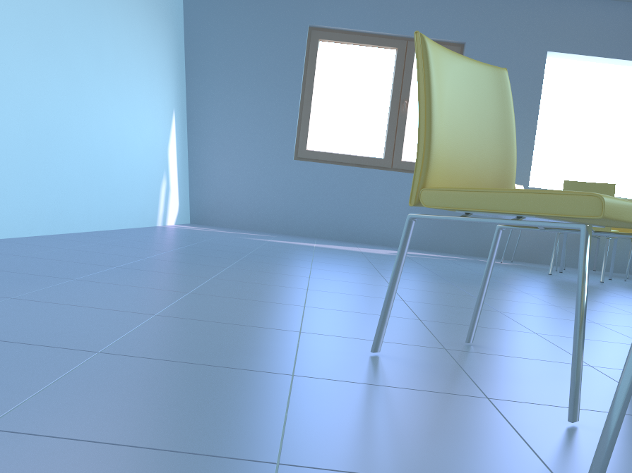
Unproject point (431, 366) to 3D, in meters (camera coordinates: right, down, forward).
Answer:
(0.24, 0.27, 1.32)

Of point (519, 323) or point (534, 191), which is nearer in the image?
point (534, 191)

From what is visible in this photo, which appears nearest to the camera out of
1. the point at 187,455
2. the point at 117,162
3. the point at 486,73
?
the point at 187,455

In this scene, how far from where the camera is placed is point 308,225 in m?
5.96

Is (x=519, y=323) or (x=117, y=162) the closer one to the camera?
(x=519, y=323)

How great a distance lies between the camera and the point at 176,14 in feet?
18.3

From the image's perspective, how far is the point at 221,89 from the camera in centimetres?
590

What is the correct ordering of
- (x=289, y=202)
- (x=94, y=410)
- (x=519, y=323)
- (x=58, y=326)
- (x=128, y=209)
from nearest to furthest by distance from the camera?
1. (x=94, y=410)
2. (x=58, y=326)
3. (x=519, y=323)
4. (x=128, y=209)
5. (x=289, y=202)

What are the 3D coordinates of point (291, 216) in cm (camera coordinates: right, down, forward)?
(-23, -19, 596)

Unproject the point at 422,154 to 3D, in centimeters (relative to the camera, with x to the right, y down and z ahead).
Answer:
(22, -17, 129)

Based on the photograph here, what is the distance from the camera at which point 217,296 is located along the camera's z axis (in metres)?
1.90

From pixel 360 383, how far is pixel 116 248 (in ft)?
6.88

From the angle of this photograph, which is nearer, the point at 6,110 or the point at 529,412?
the point at 529,412

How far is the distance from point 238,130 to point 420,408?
5.15 metres

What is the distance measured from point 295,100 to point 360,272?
10.3 feet

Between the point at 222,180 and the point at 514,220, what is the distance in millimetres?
5010

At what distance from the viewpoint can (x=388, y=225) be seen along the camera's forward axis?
595 centimetres

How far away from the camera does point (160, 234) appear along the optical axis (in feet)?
13.6

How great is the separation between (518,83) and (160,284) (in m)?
4.82

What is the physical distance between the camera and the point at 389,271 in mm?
3368

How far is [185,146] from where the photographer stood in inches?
230

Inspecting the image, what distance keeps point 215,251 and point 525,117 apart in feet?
12.3

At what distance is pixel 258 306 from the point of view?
181cm
